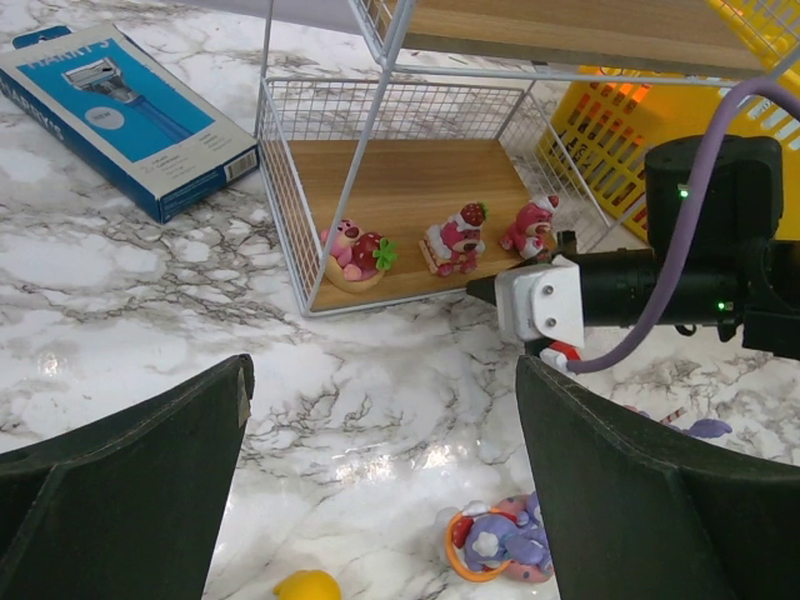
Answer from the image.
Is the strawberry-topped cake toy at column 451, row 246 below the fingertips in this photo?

No.

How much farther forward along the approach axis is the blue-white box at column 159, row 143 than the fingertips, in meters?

About 0.291 meters, forward only.

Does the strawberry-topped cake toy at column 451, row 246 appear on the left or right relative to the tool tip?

right

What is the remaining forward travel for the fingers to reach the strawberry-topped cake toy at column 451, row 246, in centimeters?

24.0 centimeters from the fingertips.

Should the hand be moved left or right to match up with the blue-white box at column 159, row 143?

I'm going with left.

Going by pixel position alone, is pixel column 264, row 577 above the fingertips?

No.

